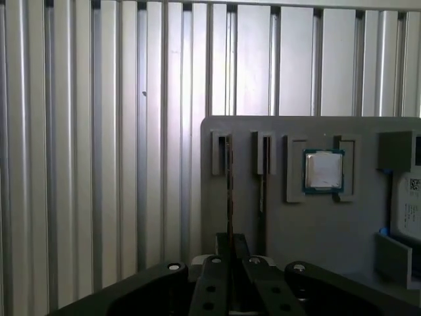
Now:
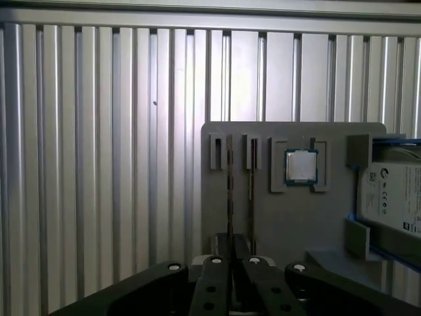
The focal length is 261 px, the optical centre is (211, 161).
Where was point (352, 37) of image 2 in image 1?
[385, 12]
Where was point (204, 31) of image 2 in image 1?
[204, 5]
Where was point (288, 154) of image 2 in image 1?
[308, 156]
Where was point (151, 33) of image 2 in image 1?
[140, 8]
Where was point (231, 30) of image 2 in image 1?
[238, 4]
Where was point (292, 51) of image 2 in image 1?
[311, 30]
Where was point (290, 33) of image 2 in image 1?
[309, 8]
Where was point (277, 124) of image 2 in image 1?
[295, 118]
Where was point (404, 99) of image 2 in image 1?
out of view
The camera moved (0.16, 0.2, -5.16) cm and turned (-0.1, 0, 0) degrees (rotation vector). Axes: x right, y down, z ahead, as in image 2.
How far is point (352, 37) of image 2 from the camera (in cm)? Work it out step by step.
In image 1: (385, 12)
Lens distortion: small
Without the rotation = (385, 12) rotated by (0.1, 0, 0) degrees = (385, 11)
Shift in x = 385 − 352 = 33 px
Pixels from centre = 385 − 211 = 174 px
Depth = (focal length × move right − pixels from centre × move ahead) ÷ shift = (261 × 0.16 − 174 × (-5.16)) ÷ 33 = (41.76 − (-897.84)) ÷ 33 = 939.6 ÷ 33 = 28.5 cm
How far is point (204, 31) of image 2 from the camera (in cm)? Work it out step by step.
In image 1: (204, 5)
Lens distortion: small
Without the rotation = (204, 5) rotated by (0.1, 0, 0) degrees = (204, 4)
Shift in y = 4 − 31 = -27 px
Pixels from centre = 4 − 161 = -157 px
Depth = (focal length × move down − pixels from centre × move ahead) ÷ shift = (261 × 0.2 − (-157) × (-5.16)) ÷ (-27) = (52.2 − 810.12) ÷ (-27) = -757.92 ÷ (-27) = 28.1 cm
